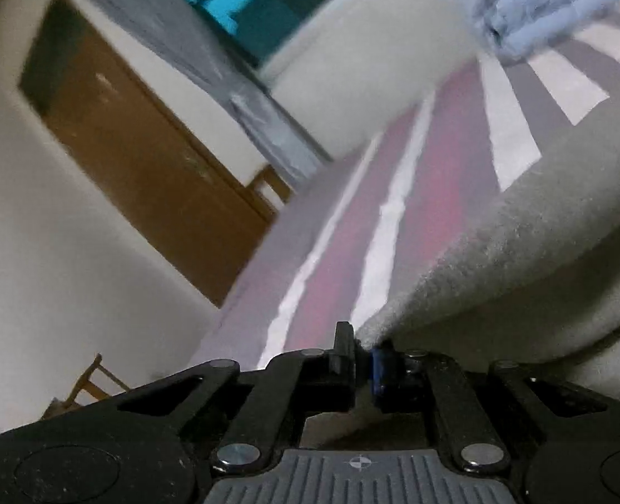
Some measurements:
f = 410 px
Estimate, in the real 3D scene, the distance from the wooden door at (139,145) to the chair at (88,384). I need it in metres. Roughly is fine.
1.3 m or so.

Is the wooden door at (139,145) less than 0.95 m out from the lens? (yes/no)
No.

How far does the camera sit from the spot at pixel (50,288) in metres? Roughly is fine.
Maybe 2.0 m.

